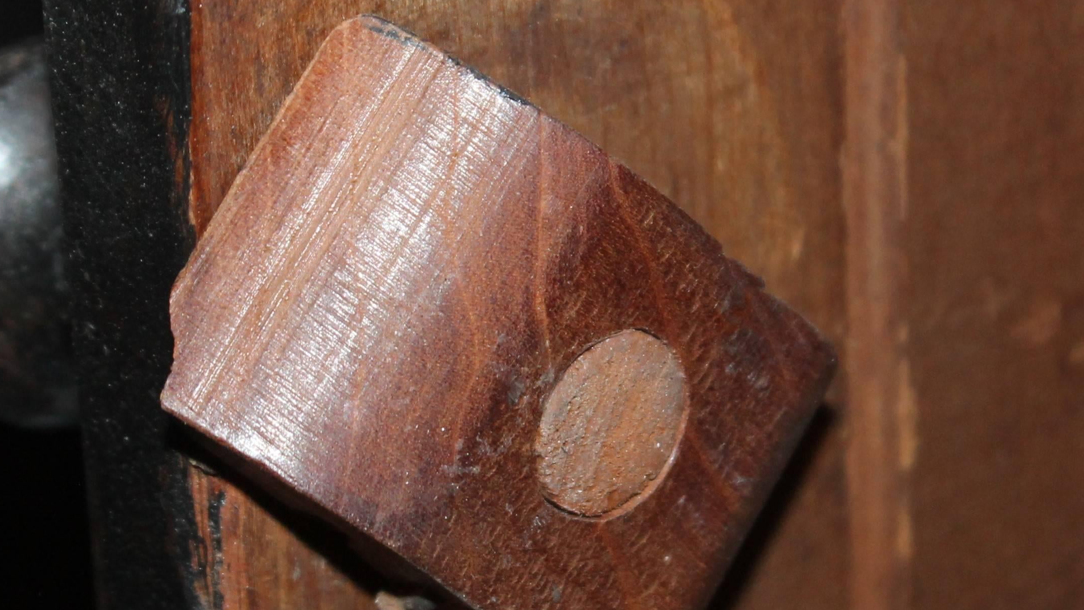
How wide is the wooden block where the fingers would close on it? Best guess: 1.4 inches.
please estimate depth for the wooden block Roughly 9.7 inches from the viewpoint.
